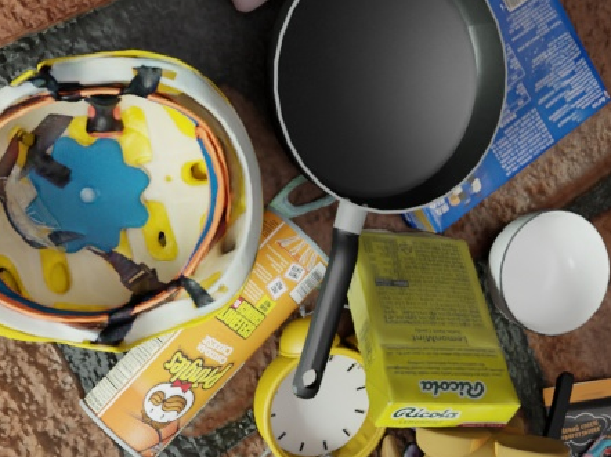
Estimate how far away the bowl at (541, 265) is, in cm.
114.7
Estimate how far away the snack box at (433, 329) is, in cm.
106.6
